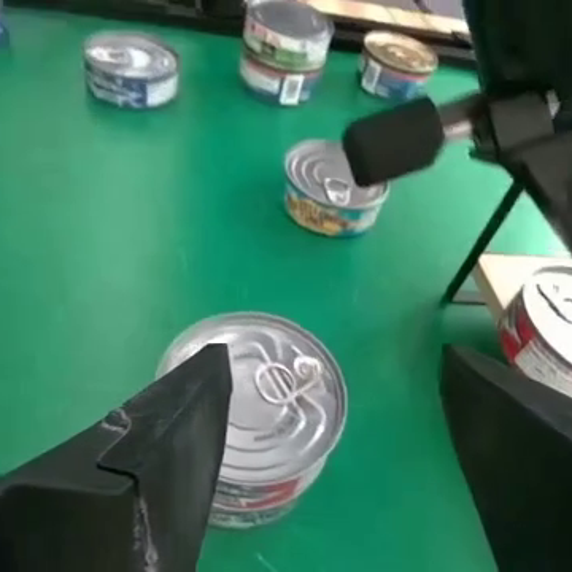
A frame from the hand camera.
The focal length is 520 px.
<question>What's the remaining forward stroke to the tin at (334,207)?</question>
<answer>28.7 centimetres or so.</answer>
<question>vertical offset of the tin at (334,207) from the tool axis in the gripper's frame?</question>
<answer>Go 2.8 centimetres down.</answer>
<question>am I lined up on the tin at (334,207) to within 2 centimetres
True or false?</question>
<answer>false</answer>
